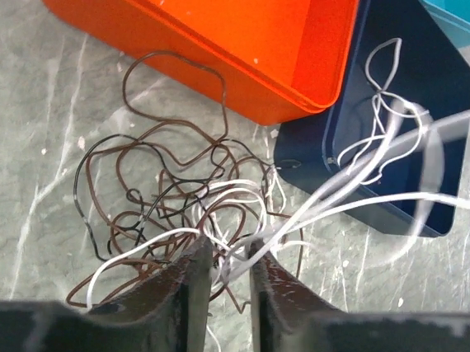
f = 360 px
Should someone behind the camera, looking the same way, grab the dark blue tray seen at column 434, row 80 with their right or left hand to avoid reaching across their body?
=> Right
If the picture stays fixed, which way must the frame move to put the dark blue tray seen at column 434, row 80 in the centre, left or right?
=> Right
